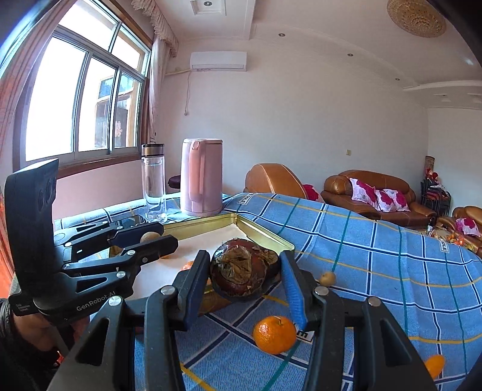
### In a camera coordinate system whose z axis points into the scene, would the dark red-brown round fruit seen at (244, 275) sit at a higher z than the wall air conditioner seen at (218, 61)?
Options: no | yes
no

### If the items were listed from top to bottom as they appear in the image, would the dark red-brown round fruit seen at (244, 275) come before the wall air conditioner seen at (218, 61)?
Options: yes | no
no

